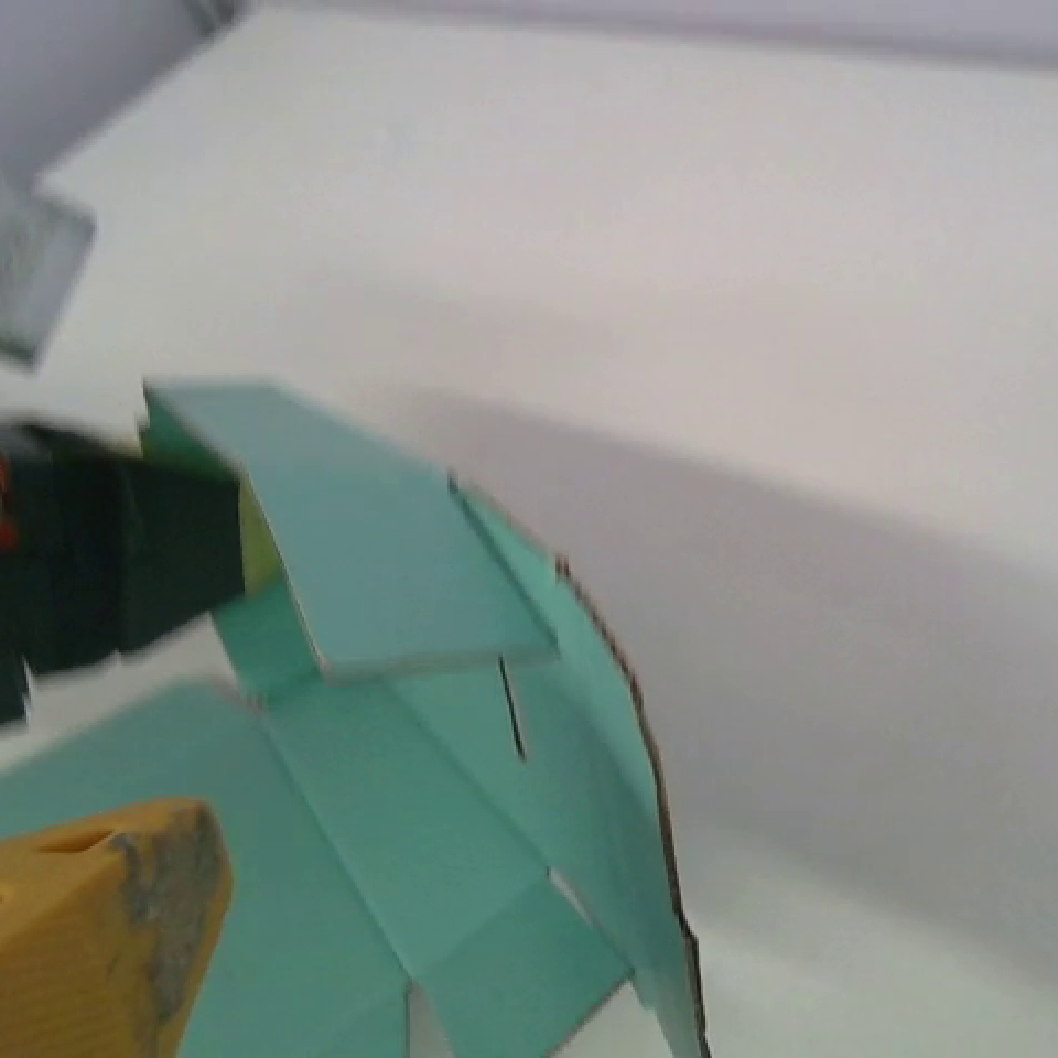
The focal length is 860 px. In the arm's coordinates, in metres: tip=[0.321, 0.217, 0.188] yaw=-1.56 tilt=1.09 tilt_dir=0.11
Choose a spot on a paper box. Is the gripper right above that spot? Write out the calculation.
Paper box: at (384, 728)
Going straight down, the gripper lands at: (775, 1028)
Gap right in the image ≈ -0.130 m
Gap up in the image ≈ 0.095 m
Image right, in the arm's axes = (cos(yaw), sin(yaw)) = (cos(-1.56), sin(-1.56)) = (0.011, -1.000)
Image up, in the arm's axes = (-sin(yaw), cos(yaw)) = (1.000, 0.011)
Move = gap right · image right + gap up · image up = -0.130 · (0.011, -1.000) + 0.095 · (1.000, 0.011) = (0.094, 0.131) m
Goal = tip + move = (0.321, 0.217) + (0.094, 0.131) = (0.415, 0.348) m
Length of the move = √(0.094² + 0.131²) = 0.161 m
Lined up (within 0.02 m)? 0.161 ≥ 0.02, so no
